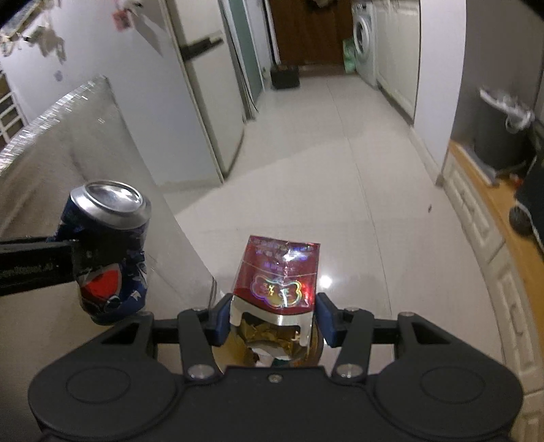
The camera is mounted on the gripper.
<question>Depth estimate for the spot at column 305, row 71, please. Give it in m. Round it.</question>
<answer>2.30 m</answer>
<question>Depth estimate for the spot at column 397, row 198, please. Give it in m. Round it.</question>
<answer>1.00 m</answer>
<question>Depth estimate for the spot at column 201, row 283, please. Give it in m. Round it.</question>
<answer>0.75 m</answer>
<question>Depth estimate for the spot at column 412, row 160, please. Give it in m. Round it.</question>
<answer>1.15 m</answer>
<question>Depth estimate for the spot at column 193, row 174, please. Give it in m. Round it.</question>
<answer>1.18 m</answer>
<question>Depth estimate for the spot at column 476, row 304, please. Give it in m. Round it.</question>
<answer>0.65 m</answer>
